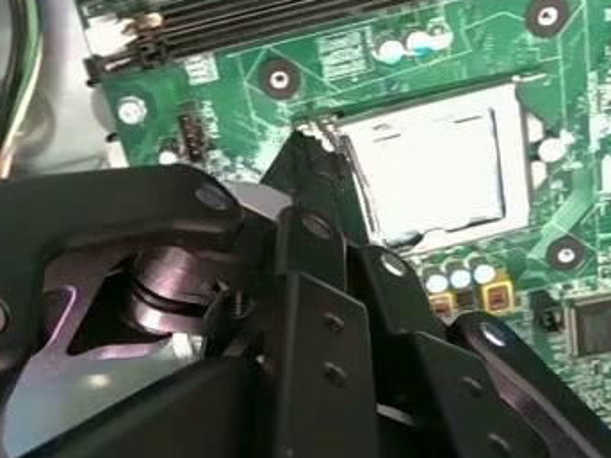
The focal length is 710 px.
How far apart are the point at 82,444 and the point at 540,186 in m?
0.180

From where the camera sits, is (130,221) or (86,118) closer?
(130,221)

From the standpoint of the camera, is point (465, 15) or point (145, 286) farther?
point (465, 15)

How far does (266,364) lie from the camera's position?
0.087m

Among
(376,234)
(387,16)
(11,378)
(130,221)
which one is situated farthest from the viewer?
(376,234)

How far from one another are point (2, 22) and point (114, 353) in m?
0.135

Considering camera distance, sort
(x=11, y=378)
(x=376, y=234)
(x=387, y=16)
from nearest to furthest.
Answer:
(x=11, y=378) → (x=387, y=16) → (x=376, y=234)

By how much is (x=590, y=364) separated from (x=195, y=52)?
0.168m

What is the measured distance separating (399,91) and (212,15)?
0.057 metres

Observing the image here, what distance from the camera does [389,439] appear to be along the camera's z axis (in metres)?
0.090

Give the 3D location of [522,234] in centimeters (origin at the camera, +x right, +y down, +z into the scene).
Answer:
(6.7, 0.2, 22.5)

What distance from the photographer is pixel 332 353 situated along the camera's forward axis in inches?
3.46

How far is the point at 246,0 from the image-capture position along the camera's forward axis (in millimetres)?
188

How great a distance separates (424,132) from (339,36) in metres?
0.037

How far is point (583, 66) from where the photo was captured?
20.4cm

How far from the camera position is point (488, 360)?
0.116 meters

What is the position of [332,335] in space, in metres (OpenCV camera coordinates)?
(0.003, 0.014, 0.091)

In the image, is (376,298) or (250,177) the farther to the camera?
(250,177)

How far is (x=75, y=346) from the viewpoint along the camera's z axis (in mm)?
101

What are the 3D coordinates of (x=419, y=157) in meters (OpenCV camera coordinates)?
(0.033, -0.021, 0.207)

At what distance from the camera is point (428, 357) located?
0.099 metres

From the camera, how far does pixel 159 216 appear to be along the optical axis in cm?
10.2

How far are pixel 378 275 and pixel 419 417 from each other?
0.035m
